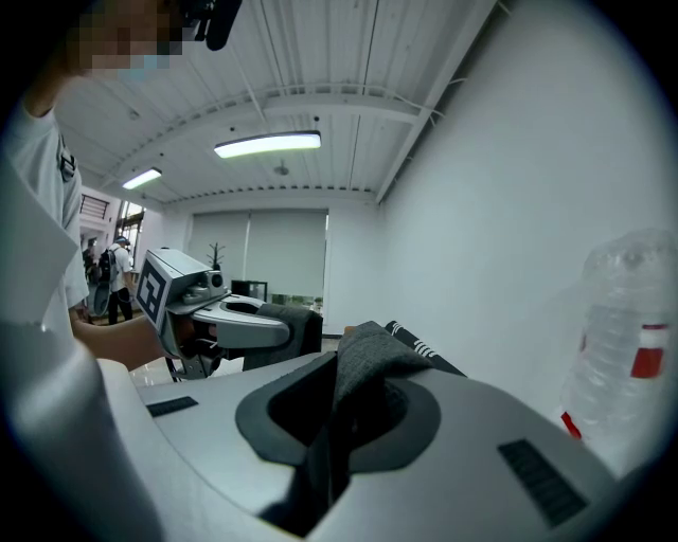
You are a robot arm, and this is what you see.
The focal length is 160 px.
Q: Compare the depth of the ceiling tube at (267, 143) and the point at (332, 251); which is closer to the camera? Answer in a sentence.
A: That's the ceiling tube at (267, 143).
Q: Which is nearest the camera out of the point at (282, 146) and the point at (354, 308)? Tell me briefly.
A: The point at (282, 146), it seems.
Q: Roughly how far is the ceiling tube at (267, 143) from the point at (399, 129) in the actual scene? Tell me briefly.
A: Roughly 1.41 m in a straight line.
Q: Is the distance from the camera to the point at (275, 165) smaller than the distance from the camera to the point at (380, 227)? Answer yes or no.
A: Yes
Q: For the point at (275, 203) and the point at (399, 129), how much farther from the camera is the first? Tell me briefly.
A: Looks like 1.49 m.
